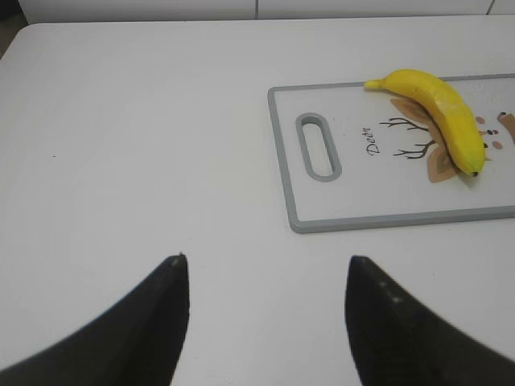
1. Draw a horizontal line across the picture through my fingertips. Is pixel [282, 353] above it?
No
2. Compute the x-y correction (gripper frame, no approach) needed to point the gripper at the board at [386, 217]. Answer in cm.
Right by 12.5 centimeters, down by 10.3 centimeters
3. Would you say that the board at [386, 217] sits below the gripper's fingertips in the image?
No
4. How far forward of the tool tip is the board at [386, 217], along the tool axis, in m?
0.263 meters
